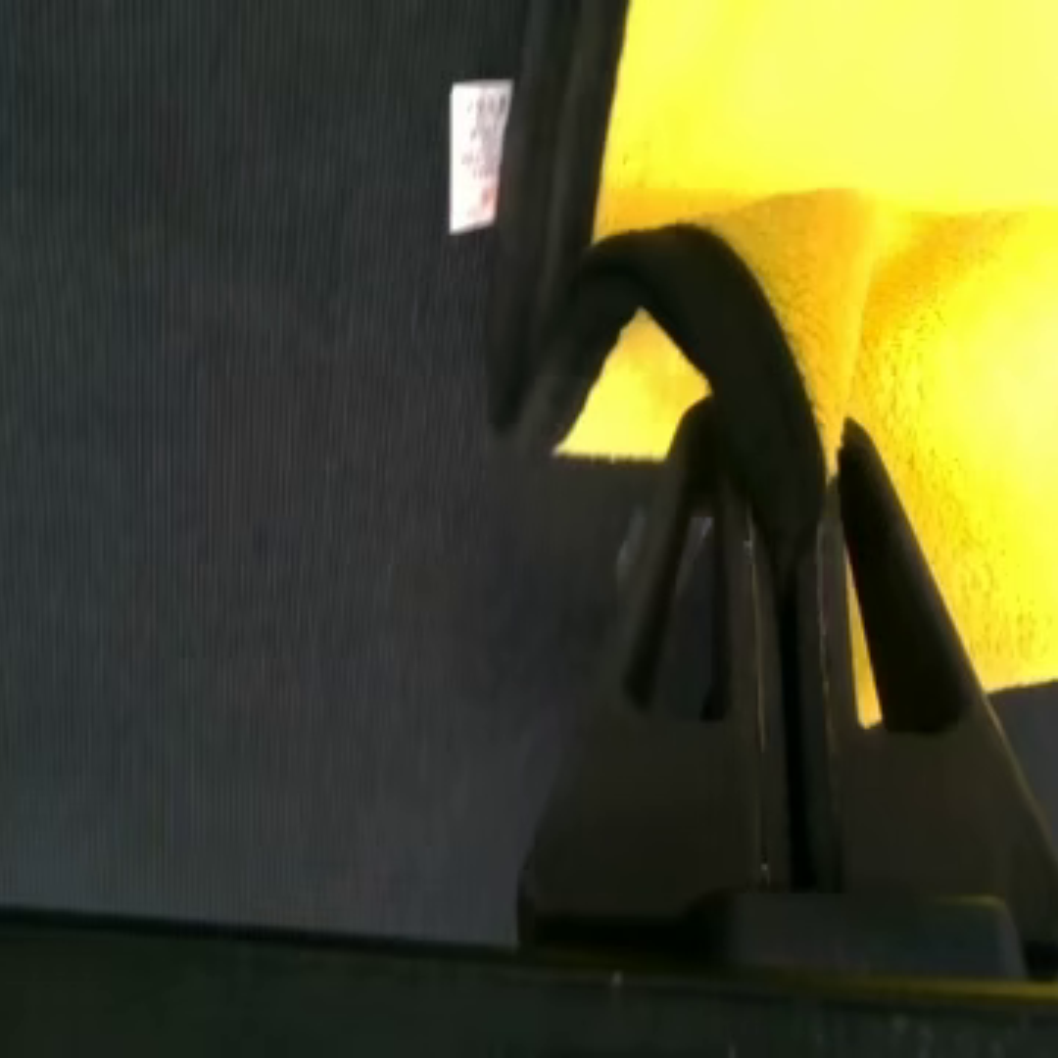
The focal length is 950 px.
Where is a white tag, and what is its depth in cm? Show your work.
Location: (483, 98)
Edge pixels: (480, 83), (480, 227)
Span in the image = 227 - 83 = 144 px
True span: about 2.5 cm
Depth = focal length * true span / span in the image = 950 * 2.5 / 144 = 16.5 cm
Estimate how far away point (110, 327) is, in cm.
17.2
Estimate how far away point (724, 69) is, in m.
0.18
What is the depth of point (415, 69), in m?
0.17
